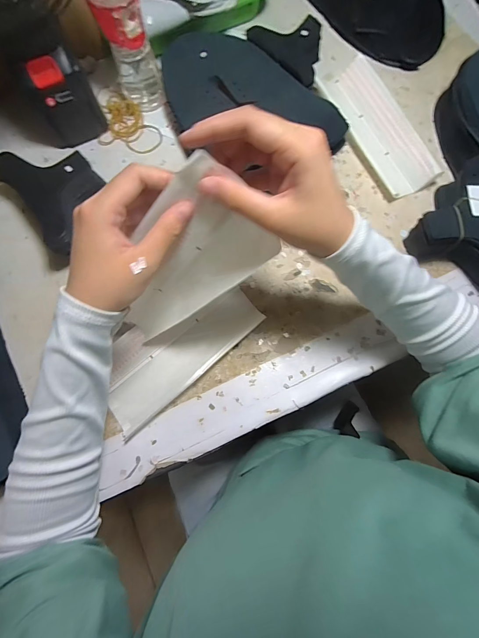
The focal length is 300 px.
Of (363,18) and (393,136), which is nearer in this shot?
(393,136)

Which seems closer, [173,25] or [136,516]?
[173,25]

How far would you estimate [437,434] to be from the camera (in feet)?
0.885

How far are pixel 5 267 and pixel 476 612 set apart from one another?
517 millimetres

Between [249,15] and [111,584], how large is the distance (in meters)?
0.717

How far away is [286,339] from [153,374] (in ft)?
0.527

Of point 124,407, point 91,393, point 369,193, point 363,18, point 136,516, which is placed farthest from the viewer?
point 136,516

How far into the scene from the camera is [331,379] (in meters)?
0.347

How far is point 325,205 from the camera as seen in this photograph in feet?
0.659

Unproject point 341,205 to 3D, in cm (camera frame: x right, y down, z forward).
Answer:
(6.9, -7.7, 20.6)

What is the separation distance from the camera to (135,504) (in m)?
1.117

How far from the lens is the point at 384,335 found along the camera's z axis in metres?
0.356

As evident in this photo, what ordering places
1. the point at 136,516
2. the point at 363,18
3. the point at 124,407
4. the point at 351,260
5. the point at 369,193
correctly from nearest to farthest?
the point at 351,260 → the point at 124,407 → the point at 369,193 → the point at 363,18 → the point at 136,516

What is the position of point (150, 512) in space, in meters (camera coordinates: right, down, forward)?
(-0.326, 0.706, 1.112)

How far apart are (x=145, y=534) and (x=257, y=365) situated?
1099 mm

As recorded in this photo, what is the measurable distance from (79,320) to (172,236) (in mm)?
87

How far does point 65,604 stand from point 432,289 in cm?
36.9

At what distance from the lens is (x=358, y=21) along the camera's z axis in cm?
44.8

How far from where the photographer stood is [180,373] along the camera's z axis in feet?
1.164

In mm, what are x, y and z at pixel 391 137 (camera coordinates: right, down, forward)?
(202, -241, 404)

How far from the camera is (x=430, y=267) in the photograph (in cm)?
37.7

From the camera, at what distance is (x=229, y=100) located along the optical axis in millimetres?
397
